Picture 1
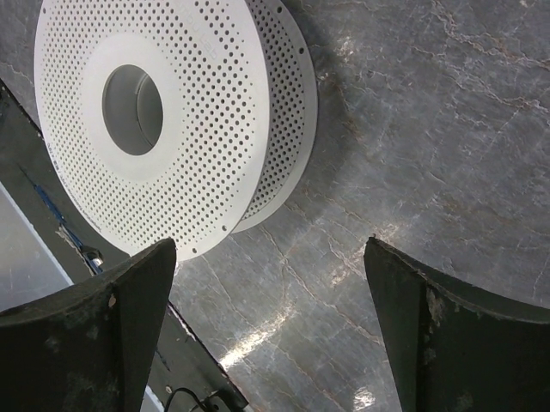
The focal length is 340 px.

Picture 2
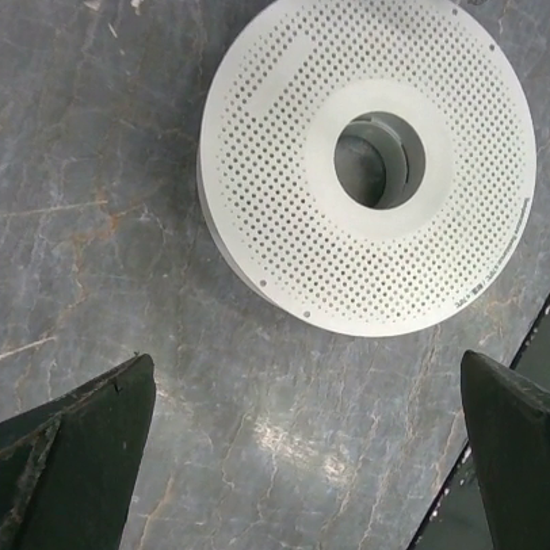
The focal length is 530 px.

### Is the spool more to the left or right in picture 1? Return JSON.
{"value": "left"}

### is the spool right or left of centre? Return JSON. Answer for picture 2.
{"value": "right"}

